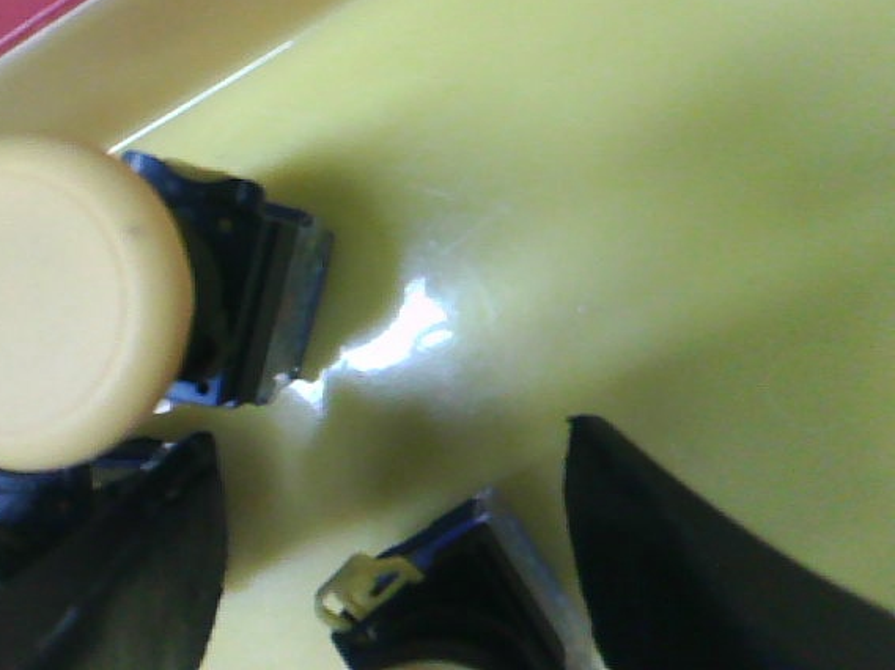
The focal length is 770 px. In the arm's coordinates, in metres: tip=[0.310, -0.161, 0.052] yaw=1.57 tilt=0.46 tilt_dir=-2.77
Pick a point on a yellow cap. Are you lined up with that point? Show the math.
Yellow cap: pixel (40, 276)
Spot straight below the gripper: (440, 446)
Gap right in the image ≈ -0.034 m
Gap up in the image ≈ 0.031 m
Image right, in the arm's axes = (cos(yaw), sin(yaw)) = (cos(1.57), sin(1.57)) = (0.001, 1.000)
Image up, in the arm's axes = (-sin(yaw), cos(yaw)) = (-1.000, 0.001)
Move = gap right * image right + gap up * image up = -0.034 * (0.001, 1.000) + 0.031 * (-1.000, 0.001) = (-0.031, -0.034) m
New position = tip + move = (0.310, -0.161) + (-0.031, -0.034) = (0.279, -0.195) m
Distance to move = sqrt((-0.031)^2 + (-0.034)^2) = 0.046 m
Lined up (within 0.02 m)? 0.046 >= 0.02, so no
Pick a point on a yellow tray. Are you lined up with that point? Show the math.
Yellow tray: pixel (589, 143)
Spot straight below the gripper: (440, 446)
Gap right in the image ≈ 0.031 m
Gap up in the image ≈ 0.059 m
Image right, in the arm's axes = (cos(yaw), sin(yaw)) = (cos(1.57), sin(1.57)) = (0.001, 1.000)
Image up, in the arm's axes = (-sin(yaw), cos(yaw)) = (-1.000, 0.001)
Move = gap right * image right + gap up * image up = 0.031 * (0.001, 1.000) + 0.059 * (-1.000, 0.001) = (-0.059, 0.031) m
New position = tip + move = (0.310, -0.161) + (-0.059, 0.031) = (0.251, -0.130) m
Distance to move = sqrt((-0.059)^2 + 0.031^2) = 0.067 m
Lined up (within 0.02 m)? 0.067 >= 0.02, so no
